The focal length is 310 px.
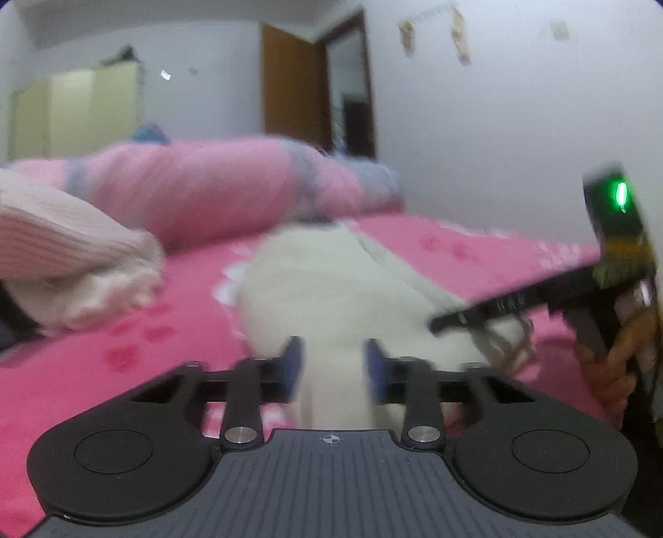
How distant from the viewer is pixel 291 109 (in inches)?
92.35

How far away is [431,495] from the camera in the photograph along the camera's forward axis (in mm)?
42

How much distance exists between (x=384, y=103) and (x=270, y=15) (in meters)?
1.621

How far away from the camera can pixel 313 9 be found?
2323mm

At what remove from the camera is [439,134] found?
1.650 metres

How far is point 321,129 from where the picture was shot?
2724 millimetres

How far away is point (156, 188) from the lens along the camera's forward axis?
1.981ft

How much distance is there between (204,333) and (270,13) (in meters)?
3.207

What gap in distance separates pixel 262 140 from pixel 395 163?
143.9 cm

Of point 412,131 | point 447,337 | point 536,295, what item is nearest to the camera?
point 536,295

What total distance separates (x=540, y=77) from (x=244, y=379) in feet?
5.428

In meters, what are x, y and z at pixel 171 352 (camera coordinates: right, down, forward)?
(-0.190, 0.093, 0.320)

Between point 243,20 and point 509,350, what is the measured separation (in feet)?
10.575

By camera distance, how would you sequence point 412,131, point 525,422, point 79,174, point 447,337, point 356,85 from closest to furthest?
point 525,422, point 447,337, point 79,174, point 412,131, point 356,85

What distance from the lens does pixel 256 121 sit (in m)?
2.437

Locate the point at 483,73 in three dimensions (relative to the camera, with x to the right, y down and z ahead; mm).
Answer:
(796, -1069, 1252)

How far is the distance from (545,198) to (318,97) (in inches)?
89.34

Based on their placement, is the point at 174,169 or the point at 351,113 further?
the point at 351,113

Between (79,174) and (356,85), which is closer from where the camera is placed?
(79,174)

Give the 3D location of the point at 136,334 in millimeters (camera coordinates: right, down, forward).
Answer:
(-276, 85, 366)

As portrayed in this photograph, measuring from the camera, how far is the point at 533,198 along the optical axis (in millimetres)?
1237

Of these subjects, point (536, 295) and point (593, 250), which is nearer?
point (536, 295)

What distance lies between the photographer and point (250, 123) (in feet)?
7.939
